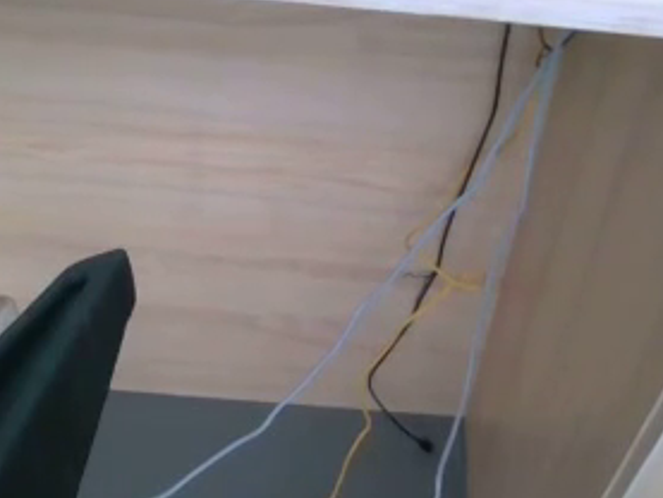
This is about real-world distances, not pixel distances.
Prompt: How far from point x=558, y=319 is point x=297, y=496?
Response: 58.2 centimeters

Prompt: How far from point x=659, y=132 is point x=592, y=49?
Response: 20.2 centimeters

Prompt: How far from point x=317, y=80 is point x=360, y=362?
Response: 47.9 centimeters

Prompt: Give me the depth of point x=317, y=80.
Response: 90.8 centimeters

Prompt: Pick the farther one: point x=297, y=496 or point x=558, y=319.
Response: point x=297, y=496

